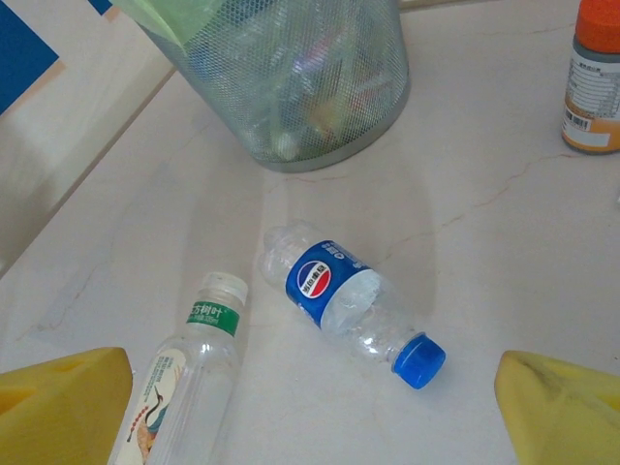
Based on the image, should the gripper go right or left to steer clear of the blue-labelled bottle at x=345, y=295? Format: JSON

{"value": "left"}

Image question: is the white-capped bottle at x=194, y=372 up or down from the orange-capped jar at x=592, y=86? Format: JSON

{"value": "down"}

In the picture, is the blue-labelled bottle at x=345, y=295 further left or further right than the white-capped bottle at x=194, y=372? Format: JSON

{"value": "right"}

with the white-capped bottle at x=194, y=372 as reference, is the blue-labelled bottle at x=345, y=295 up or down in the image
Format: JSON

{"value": "up"}

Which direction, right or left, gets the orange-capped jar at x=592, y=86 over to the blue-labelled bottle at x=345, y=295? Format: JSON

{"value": "left"}

